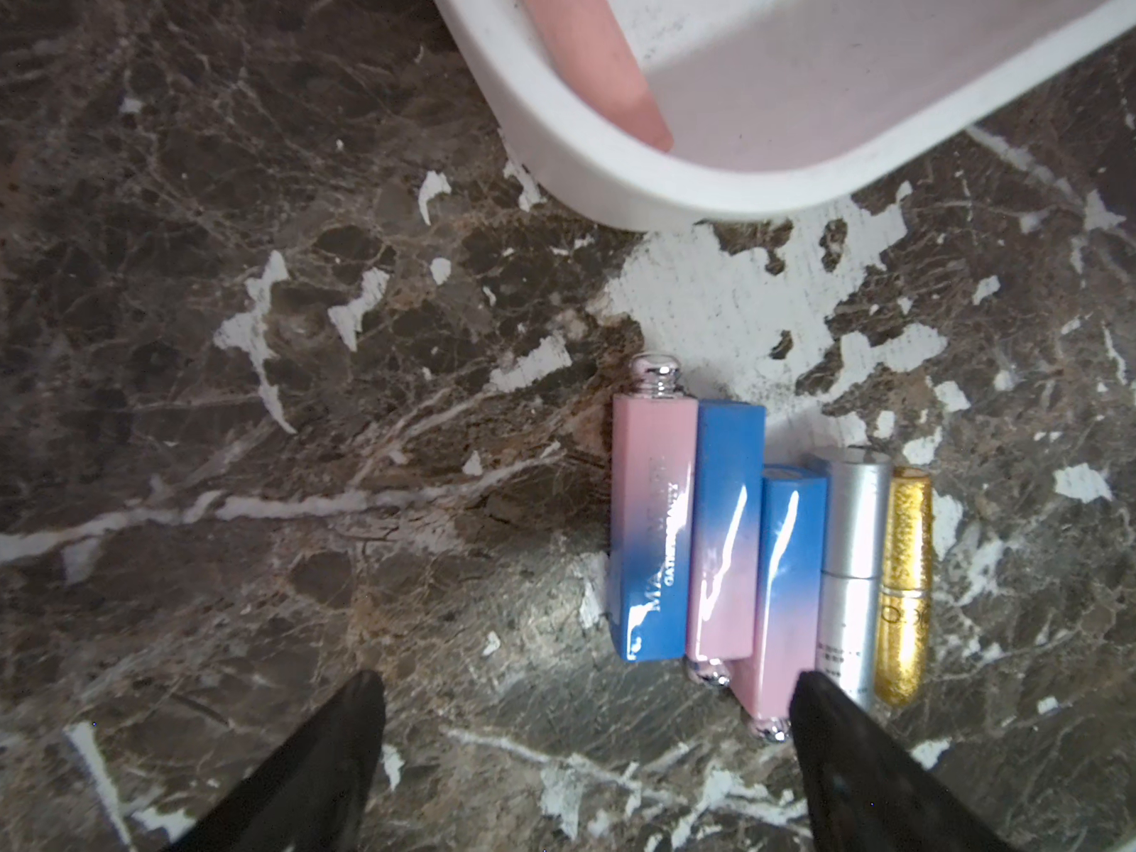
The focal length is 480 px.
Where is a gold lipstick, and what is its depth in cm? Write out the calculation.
Position in the image: (904, 596)
Opposite edges: (899, 706), (913, 468)
Size in the image = √((913 − 899)² + (706 − 468)²) = 238 px
True size ≈ 7.4 cm
Distance = focal length × true size ÷ size in the image = 480 × 7.4 ÷ 238 = 14.9 cm
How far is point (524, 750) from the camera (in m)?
0.153
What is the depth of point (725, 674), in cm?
14.2
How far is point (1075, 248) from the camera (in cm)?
16.2
